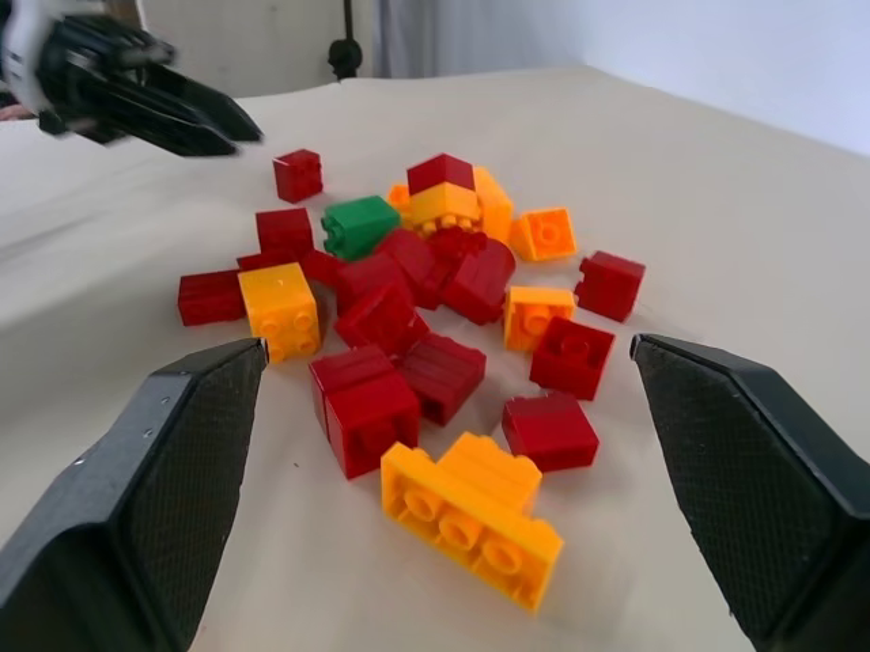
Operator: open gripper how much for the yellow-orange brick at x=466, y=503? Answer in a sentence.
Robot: The real-world width of the yellow-orange brick at x=466, y=503 is close to 4.0 centimeters.
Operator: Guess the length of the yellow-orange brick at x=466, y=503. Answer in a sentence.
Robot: Physically, the yellow-orange brick at x=466, y=503 is about 6.1 centimeters in length.
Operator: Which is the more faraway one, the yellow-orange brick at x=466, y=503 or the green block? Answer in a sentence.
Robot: Between the yellow-orange brick at x=466, y=503 and the green block, the one lying at greater depth is the green block.
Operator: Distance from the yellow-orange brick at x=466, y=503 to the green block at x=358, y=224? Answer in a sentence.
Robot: As the crow flies, the green block at x=358, y=224 to the yellow-orange brick at x=466, y=503 is 19.1 centimeters.
